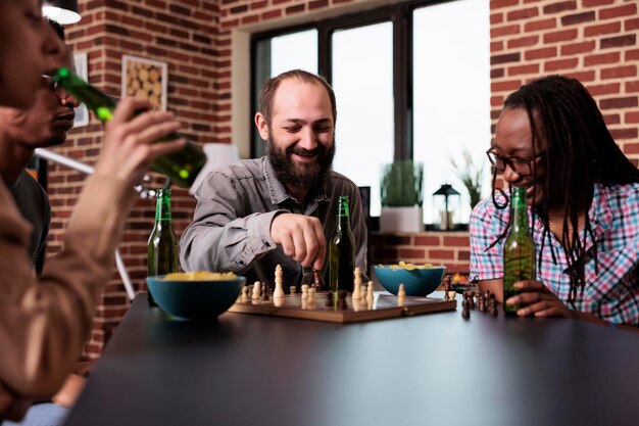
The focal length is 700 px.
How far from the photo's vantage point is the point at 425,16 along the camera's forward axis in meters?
4.30

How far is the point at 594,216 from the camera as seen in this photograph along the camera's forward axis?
1584 mm

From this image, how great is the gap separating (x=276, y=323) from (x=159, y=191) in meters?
0.45

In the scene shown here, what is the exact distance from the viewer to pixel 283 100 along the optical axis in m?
2.06

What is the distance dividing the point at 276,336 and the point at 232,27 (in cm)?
424

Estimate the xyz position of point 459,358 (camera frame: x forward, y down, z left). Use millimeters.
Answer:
(917, 190, -184)

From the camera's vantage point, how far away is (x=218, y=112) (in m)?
5.08

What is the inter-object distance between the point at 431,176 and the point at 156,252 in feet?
9.42

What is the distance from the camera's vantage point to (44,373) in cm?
59

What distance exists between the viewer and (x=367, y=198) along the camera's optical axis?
3986 mm

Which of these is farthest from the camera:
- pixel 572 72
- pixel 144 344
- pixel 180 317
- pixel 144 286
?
pixel 144 286

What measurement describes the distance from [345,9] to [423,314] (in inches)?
136

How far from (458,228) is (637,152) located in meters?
1.06

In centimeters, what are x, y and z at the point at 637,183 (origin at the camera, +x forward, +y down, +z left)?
(166, -7, -76)

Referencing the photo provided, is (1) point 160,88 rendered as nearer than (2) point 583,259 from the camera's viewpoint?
No

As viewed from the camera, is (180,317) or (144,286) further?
(144,286)

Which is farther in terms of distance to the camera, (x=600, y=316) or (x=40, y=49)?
(x=600, y=316)

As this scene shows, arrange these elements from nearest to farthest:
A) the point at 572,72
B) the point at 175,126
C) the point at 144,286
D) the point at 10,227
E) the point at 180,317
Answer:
the point at 10,227 → the point at 175,126 → the point at 180,317 → the point at 572,72 → the point at 144,286

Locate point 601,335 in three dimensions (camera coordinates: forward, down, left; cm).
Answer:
(110, 19, -44)

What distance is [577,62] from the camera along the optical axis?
3473mm

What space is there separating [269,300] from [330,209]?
802 mm

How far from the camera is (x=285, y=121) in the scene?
205 cm

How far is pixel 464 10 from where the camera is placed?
4.11 m
